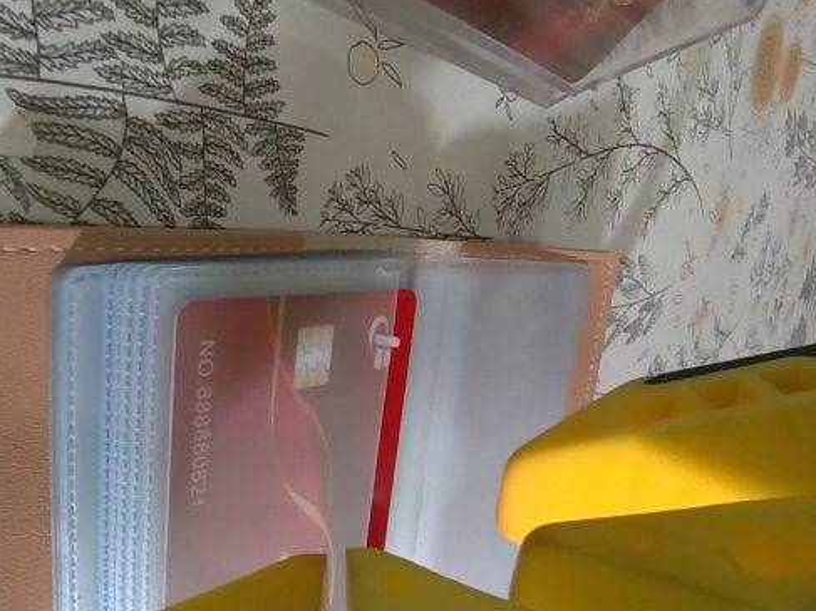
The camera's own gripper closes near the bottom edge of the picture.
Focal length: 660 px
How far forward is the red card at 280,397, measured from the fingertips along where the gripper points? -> 2.5 centimetres.
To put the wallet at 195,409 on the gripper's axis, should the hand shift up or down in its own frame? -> Up.
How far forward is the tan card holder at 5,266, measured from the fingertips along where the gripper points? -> 0.9 centimetres.
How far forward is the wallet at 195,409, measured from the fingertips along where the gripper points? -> 1.4 centimetres.
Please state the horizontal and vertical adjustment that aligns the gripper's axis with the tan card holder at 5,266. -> 4.2 centimetres to the left / 4.5 centimetres up.
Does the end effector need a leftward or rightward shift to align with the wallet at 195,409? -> Left.
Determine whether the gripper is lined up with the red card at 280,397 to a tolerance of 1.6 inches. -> Yes.
